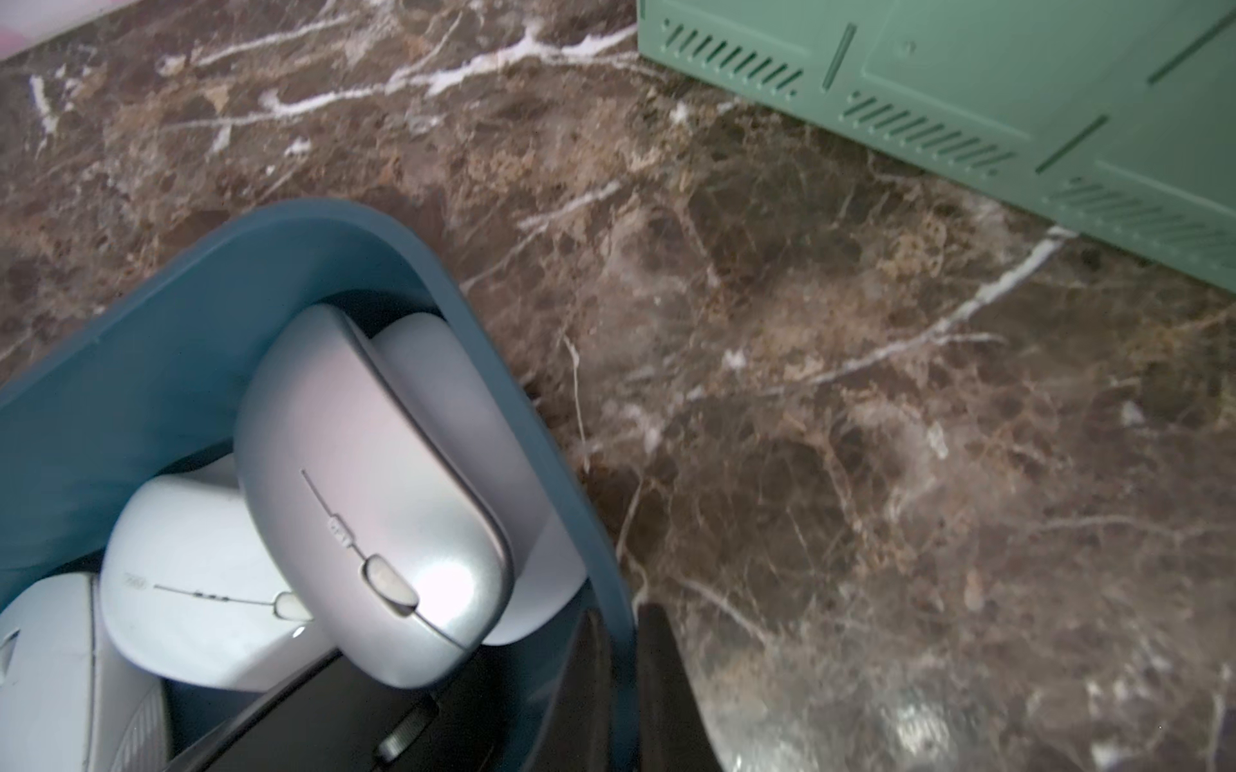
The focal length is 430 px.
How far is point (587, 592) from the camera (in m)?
0.133
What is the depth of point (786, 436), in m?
0.163
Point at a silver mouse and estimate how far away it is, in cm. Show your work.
Location: (388, 548)
Edge pixels: (273, 559), (438, 451)
Apparent size = √((438 − 273)² + (559 − 451)²) = 197 px
Physical size ≈ 5.5 cm
Distance = focal length × physical size / apparent size = 430 × 5.5 / 197 = 12.0 cm
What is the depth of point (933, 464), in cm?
15.7
